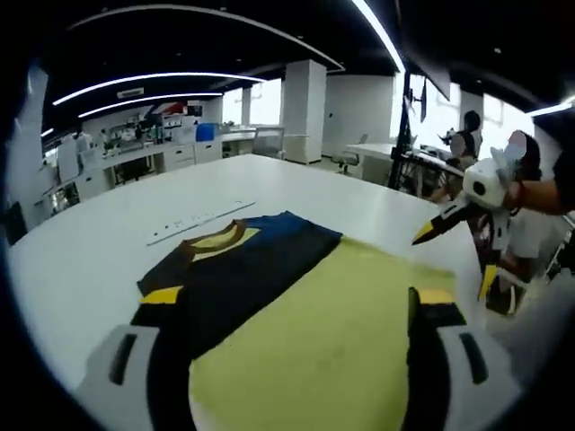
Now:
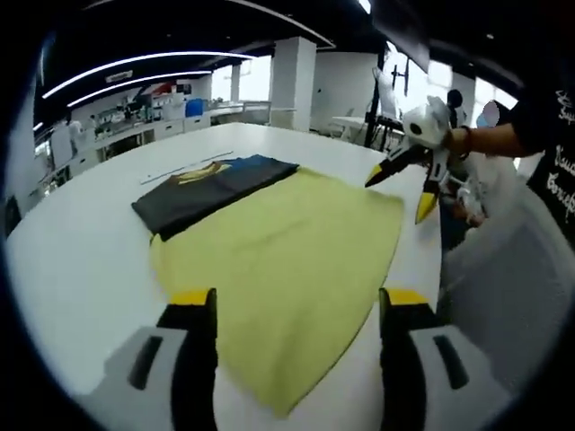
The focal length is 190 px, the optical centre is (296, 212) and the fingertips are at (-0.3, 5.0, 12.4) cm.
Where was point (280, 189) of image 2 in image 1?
[324, 274]
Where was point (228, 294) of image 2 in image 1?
out of view
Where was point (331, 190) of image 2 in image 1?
[382, 271]
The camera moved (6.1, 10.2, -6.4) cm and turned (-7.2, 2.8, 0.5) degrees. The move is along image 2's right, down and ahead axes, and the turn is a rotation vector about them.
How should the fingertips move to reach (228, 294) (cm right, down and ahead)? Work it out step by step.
In image 1: out of view, so can't triangulate
Depth by eye: about 16.2 cm
Right of the camera: about -6.5 cm
Down from the camera: about 7.8 cm
Offset = (right, down, depth) - fingertips = (-6.5, 7.8, 16.2) - (-0.3, 5.0, 12.4) = (-6.2, 2.8, 3.8) cm
Between the fingers? no
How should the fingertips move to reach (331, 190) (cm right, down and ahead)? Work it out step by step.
In image 1: (382, 271)
Lens distortion: too large to triangulate
Depth by eye: about 35.6 cm
Right of the camera = (x - centre x) * depth / focal length = (331 - 296) * 35.6 / 190 = 6.6 cm
Down from the camera = (y - centre y) * depth / focal length = (190 - 212) * 35.6 / 190 = -4.1 cm
Offset = (right, down, depth) - fingertips = (6.6, -4.1, 35.6) - (-0.3, 5.0, 12.4) = (6.9, -9.1, 23.2) cm
Between the fingers? no
